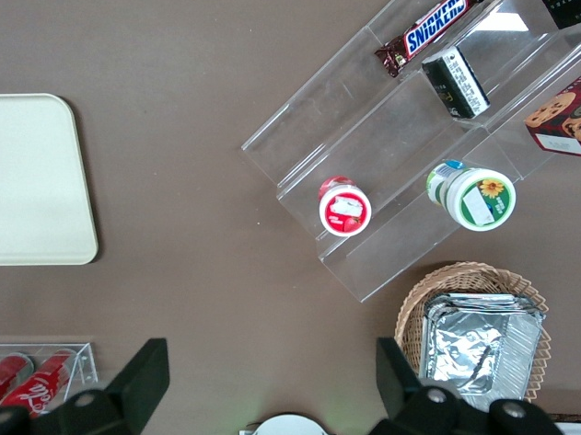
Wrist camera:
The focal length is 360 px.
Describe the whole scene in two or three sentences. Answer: A brown-grey surface is seen from above, with a clear stepped plastic stand at the upper right holding small packaged items such as a chocolate bar, boxes and round-lidded containers. A wicker basket with a shiny silver foil package sits at the lower right, and a pale rectangular board or tray lies at the left. Red cans rest in a clear bin at the lower left, and black gripper parts show along the bottom edge.
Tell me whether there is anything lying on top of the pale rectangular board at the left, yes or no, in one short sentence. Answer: No, the pale board is empty.
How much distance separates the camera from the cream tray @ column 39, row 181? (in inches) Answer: 21.7
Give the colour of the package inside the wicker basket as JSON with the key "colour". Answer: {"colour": "silver"}
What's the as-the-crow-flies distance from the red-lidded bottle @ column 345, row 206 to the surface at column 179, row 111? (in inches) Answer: 11.8
